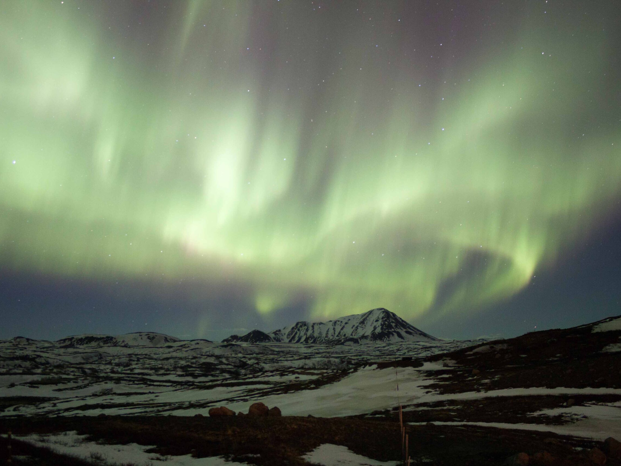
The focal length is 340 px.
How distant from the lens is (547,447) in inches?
827

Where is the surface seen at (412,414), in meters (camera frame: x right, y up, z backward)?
(13.23, -23.48, -43.61)

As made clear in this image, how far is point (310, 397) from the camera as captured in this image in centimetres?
7368

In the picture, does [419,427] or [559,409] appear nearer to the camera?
[419,427]

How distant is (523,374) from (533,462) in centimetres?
4975

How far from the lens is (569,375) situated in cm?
5078

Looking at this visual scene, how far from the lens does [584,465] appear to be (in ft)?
55.9

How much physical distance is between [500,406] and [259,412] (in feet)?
96.1

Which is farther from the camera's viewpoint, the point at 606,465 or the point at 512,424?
the point at 512,424

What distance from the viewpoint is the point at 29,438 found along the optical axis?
23418 mm

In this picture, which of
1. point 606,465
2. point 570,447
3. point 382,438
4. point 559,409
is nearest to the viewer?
point 606,465

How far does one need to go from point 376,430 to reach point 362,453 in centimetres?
724

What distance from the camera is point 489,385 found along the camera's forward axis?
5619cm

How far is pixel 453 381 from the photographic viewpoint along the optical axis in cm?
6887

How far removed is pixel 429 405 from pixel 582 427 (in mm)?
22987

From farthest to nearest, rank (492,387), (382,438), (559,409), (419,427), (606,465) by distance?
(492,387), (559,409), (419,427), (382,438), (606,465)

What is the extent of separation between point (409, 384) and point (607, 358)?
35.4 m

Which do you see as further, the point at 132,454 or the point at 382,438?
the point at 382,438

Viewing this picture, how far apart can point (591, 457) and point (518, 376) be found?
150 ft

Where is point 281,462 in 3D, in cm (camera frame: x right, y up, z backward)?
(-165, -1298, -1915)

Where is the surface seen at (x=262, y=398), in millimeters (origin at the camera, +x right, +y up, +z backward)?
(-10745, -37707, -76723)

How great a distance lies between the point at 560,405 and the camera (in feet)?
126

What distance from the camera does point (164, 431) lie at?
87.1 feet
